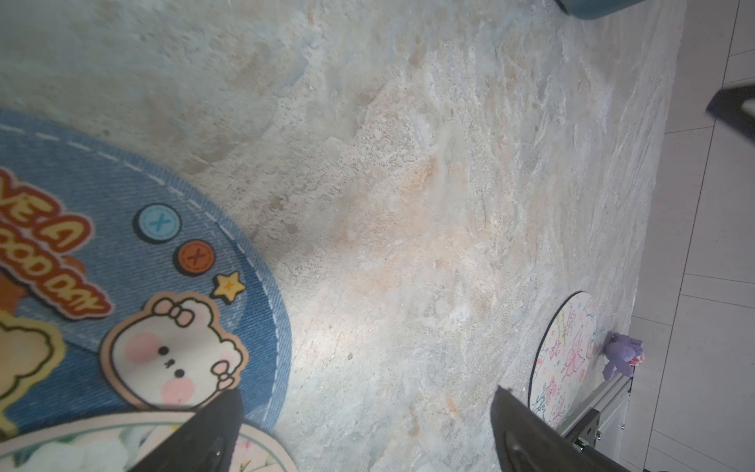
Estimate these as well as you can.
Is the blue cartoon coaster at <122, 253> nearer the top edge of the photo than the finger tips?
Yes.
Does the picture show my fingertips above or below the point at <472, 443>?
Above.
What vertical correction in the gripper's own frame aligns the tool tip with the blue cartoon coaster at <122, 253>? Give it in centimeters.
Up by 4.1 centimeters.
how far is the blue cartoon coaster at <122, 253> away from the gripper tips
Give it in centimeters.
10.2 centimeters.
